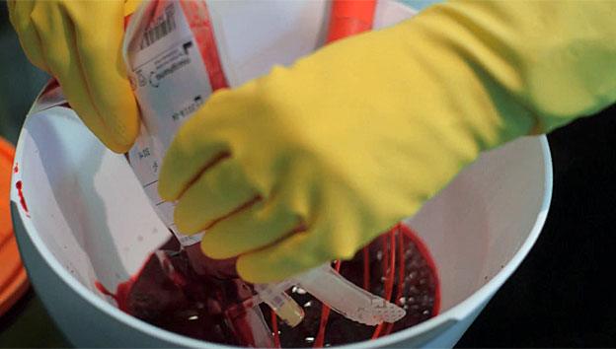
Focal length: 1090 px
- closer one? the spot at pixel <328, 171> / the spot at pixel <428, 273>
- The spot at pixel <328, 171>
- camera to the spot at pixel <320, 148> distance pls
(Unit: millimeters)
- Approximately 756 millimeters
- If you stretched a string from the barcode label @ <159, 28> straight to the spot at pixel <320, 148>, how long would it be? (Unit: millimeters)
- Approximately 177 millimeters
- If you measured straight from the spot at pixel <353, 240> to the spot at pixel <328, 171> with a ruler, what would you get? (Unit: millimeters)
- Approximately 61 millimeters
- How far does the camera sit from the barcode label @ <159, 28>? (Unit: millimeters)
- Approximately 840 millimeters
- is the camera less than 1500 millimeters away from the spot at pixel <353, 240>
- Yes
